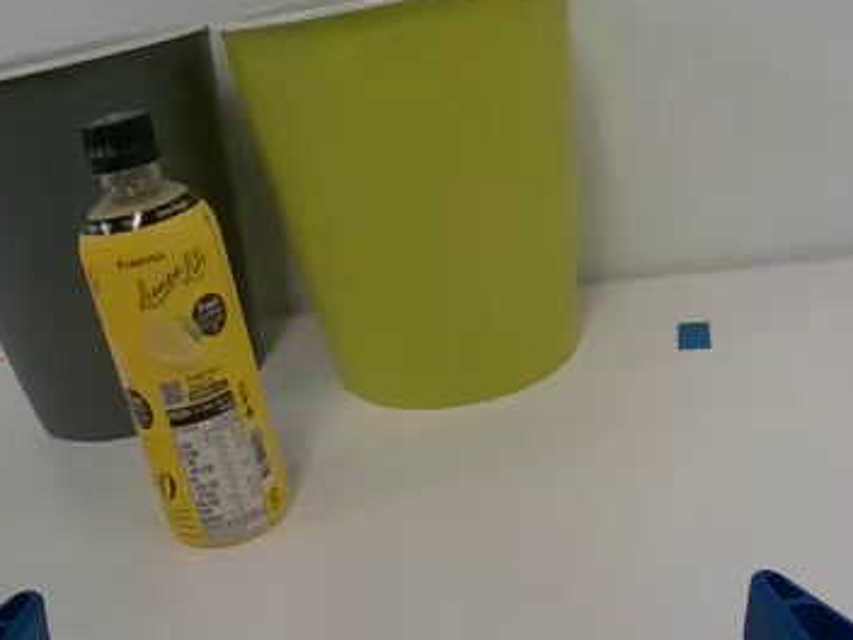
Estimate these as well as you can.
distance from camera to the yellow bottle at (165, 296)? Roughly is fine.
41 centimeters
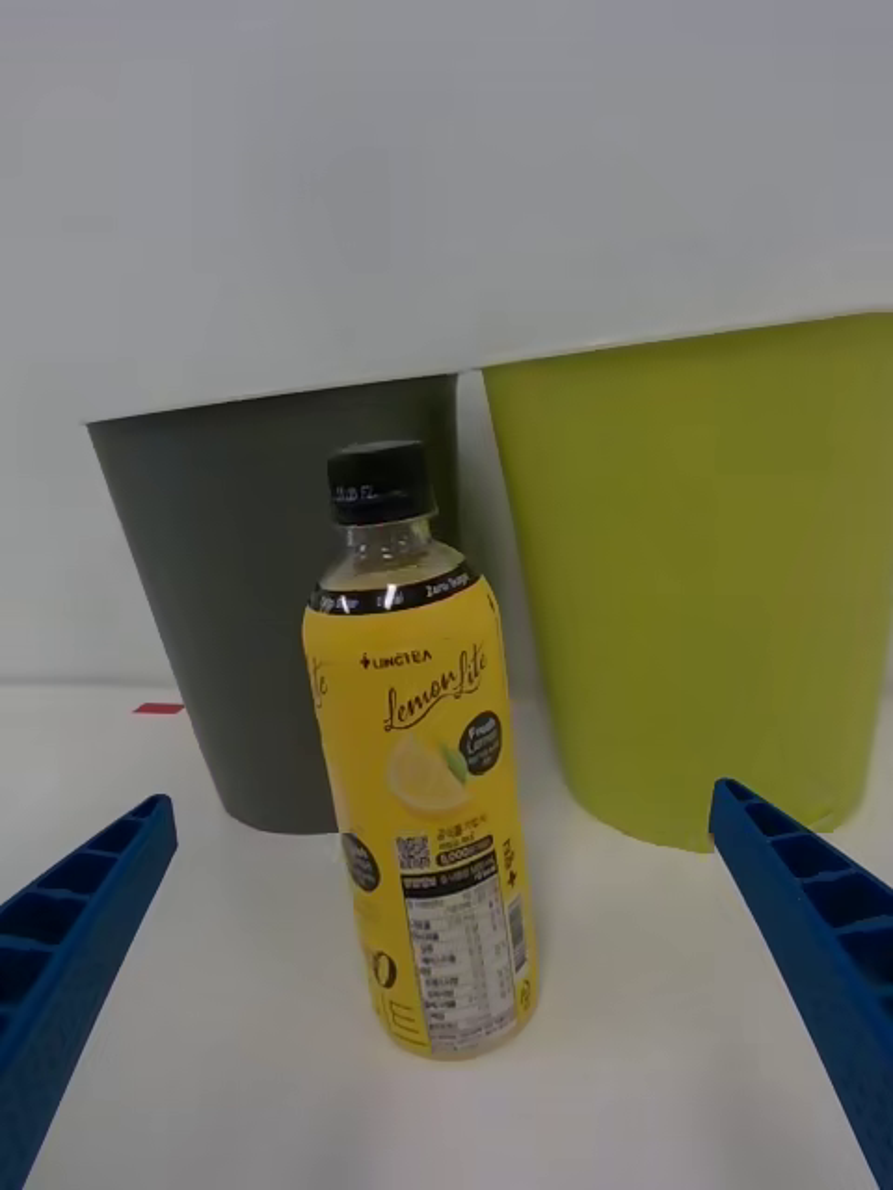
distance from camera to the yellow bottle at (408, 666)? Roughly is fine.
21 centimeters
